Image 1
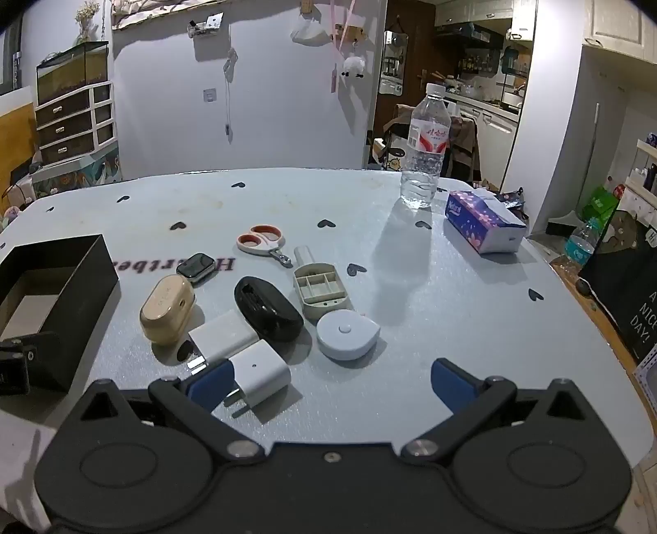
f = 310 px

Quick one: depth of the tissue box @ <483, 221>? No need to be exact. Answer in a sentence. The camera sees the tissue box @ <483, 221> at a depth of 40 cm.
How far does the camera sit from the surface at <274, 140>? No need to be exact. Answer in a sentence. In camera coordinates, the surface at <274, 140> has a depth of 117 cm.
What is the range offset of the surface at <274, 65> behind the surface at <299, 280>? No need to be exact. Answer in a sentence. Seen from the camera, the surface at <274, 65> lies further off than the surface at <299, 280> by about 64 cm.
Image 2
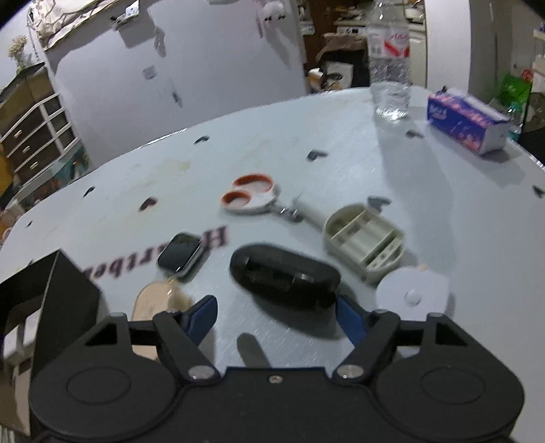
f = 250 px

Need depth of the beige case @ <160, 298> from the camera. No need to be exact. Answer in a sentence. The beige case @ <160, 298> has a depth from the camera of 16 cm.
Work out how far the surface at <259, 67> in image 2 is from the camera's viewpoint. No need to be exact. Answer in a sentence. Relative to the camera, the surface at <259, 67> in image 2 sits at a depth of 94 cm.
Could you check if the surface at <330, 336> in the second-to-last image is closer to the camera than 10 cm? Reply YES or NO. NO
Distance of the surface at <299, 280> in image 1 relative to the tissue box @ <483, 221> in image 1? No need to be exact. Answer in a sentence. The vector from the tissue box @ <483, 221> in image 1 to the surface at <299, 280> in image 1 has a length of 28 cm.
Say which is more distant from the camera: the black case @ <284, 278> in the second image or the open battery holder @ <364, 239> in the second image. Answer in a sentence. Checking the black case @ <284, 278> in the second image against the open battery holder @ <364, 239> in the second image, the farther from the camera turns out to be the open battery holder.
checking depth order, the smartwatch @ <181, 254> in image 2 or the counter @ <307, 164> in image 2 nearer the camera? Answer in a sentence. The nearer to the camera, of the smartwatch @ <181, 254> in image 2 and the counter @ <307, 164> in image 2, is the smartwatch.
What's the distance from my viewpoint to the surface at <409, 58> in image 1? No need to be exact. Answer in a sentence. The z-distance from the camera to the surface at <409, 58> in image 1 is 254 cm.
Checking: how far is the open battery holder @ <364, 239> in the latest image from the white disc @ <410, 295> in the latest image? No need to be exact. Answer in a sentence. The distance separating the open battery holder @ <364, 239> in the latest image and the white disc @ <410, 295> in the latest image is roughly 6 cm.
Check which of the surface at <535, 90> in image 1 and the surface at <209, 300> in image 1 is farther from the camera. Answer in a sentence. Depth comparison of the surface at <535, 90> in image 1 and the surface at <209, 300> in image 1: the farther is the surface at <535, 90> in image 1.
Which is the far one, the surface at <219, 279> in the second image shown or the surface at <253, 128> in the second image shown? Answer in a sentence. For the surface at <219, 279> in the second image shown versus the surface at <253, 128> in the second image shown, the deeper object is the surface at <253, 128> in the second image shown.
